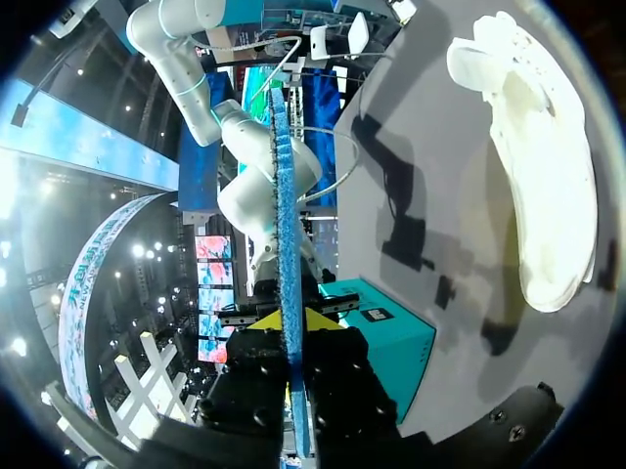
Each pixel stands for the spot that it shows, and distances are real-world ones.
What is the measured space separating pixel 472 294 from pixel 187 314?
750.7 cm

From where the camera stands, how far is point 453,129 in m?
0.225

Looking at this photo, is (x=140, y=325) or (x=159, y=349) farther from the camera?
(x=159, y=349)

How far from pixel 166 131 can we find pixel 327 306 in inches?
261.45

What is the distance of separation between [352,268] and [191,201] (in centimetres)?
207.1

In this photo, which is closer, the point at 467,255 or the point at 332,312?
the point at 332,312

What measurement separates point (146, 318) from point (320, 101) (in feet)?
19.808

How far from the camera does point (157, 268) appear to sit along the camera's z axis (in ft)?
15.196

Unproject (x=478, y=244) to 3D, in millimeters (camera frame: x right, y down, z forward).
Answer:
(230, 14, 206)

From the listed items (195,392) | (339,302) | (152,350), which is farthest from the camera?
(195,392)

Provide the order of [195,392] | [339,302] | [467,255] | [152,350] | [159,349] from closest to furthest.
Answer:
[339,302] → [467,255] → [152,350] → [159,349] → [195,392]

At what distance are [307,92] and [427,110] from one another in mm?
2265

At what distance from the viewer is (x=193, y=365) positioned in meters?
5.368

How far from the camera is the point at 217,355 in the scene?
584.3cm

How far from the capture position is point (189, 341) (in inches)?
218.81

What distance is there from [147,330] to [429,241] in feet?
20.284

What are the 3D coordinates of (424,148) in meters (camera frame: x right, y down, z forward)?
(0.211, -0.155, 0.306)

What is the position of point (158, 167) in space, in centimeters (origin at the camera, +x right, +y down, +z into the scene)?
(-370.9, -166.9, 403.3)

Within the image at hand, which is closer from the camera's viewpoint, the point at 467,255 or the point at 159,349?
the point at 467,255

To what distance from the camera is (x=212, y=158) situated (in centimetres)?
211.7

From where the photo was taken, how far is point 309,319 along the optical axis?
94 millimetres

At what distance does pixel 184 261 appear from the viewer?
5.947m

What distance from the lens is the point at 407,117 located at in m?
0.336
